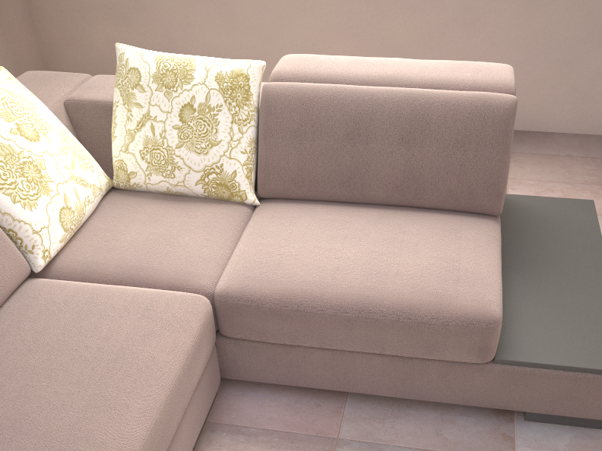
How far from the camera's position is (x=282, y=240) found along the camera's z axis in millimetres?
2089

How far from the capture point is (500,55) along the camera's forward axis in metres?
3.62

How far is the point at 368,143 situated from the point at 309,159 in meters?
0.19

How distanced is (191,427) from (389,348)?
579mm

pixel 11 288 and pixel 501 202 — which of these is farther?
pixel 501 202

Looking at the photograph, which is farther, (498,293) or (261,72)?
(261,72)

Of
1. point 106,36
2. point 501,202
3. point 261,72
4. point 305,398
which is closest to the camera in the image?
point 305,398

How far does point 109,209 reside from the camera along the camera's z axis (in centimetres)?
228

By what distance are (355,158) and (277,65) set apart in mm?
448

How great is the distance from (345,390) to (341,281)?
34cm

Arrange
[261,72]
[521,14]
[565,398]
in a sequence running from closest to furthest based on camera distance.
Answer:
[565,398] → [261,72] → [521,14]

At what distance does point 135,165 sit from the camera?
2.34 meters

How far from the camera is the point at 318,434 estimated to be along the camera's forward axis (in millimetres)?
1916

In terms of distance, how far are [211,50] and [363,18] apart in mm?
809

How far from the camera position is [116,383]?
5.12 feet

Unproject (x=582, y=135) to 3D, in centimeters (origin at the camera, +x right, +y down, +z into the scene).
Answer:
(144, -45, 369)

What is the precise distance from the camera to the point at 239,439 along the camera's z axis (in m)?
1.91

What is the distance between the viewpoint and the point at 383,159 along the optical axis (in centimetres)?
222

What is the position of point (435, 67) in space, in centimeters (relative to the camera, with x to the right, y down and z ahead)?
(43, -49, 239)

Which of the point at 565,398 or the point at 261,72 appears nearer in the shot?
the point at 565,398

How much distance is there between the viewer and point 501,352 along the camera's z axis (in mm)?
1859

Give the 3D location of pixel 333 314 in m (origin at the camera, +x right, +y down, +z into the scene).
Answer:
(0.09, 0.23, 1.85)

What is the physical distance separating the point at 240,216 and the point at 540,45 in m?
2.04
